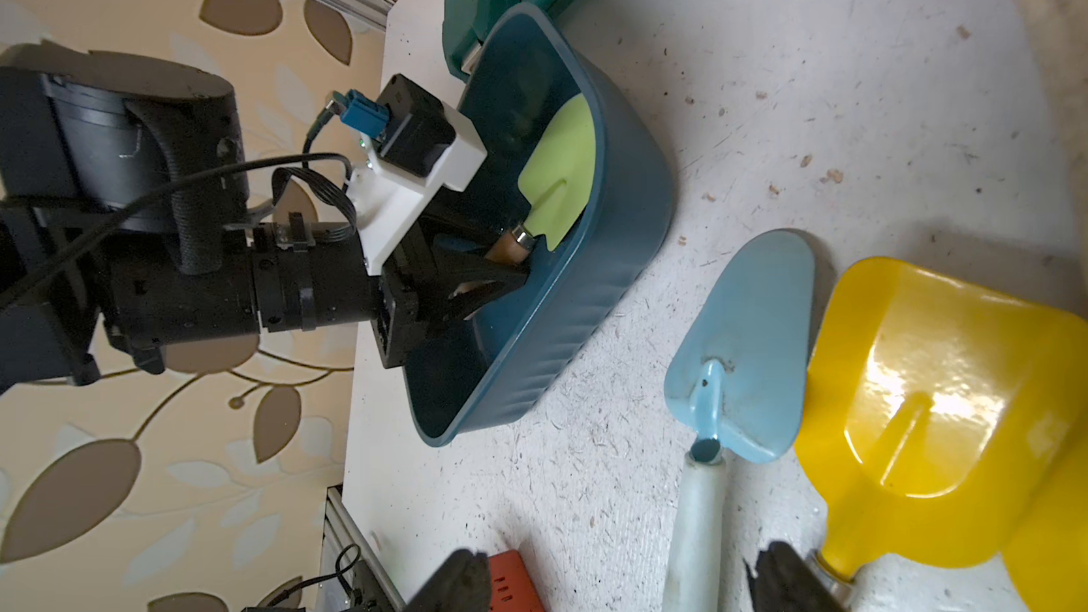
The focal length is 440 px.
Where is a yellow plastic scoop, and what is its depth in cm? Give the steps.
Location: (955, 375)
Edge pixels: (900, 555), (982, 287)
Apparent size = √((982 - 900)² + (555 - 287)²) = 280 px
Physical size ≈ 8.3 cm
Depth = focal length × physical size / apparent size = 440 × 8.3 / 280 = 13.0 cm
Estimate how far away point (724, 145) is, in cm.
21.2
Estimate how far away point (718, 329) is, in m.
0.187
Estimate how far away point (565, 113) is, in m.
0.281
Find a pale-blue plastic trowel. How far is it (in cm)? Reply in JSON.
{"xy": [741, 358], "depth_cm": 17.3}
